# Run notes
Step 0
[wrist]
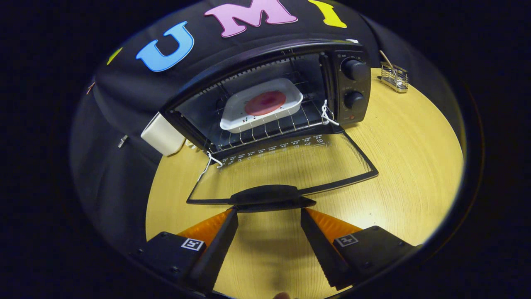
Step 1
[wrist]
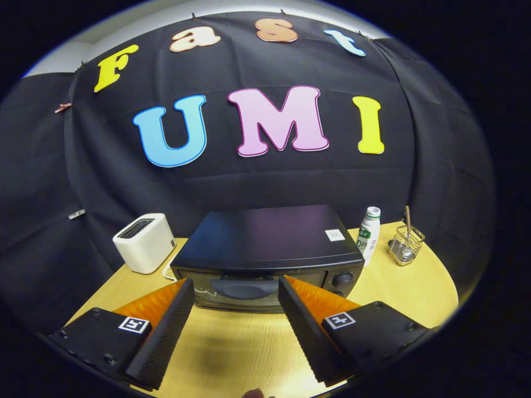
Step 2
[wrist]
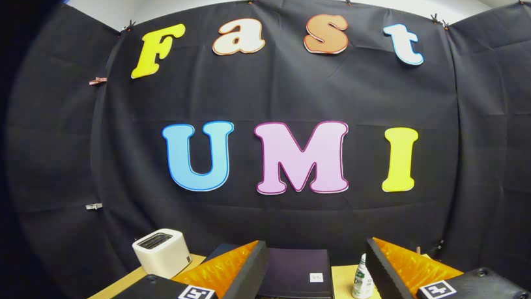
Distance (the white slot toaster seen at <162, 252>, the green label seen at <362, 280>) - 65cm
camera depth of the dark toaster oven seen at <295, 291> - 34cm
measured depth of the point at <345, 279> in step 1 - 24cm
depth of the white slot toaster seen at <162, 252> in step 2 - 60cm
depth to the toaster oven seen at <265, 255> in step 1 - 28cm
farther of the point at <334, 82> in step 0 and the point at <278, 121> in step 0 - The point at <278, 121> in step 0
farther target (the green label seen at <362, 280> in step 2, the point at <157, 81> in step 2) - The point at <157, 81> in step 2
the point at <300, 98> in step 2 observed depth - 86cm
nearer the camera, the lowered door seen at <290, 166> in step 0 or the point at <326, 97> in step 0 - The point at <326, 97> in step 0
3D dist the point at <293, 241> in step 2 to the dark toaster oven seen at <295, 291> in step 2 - 50cm
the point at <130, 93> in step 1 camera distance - 54cm
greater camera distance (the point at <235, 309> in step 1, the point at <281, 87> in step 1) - The point at <281, 87> in step 1
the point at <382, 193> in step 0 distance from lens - 15cm
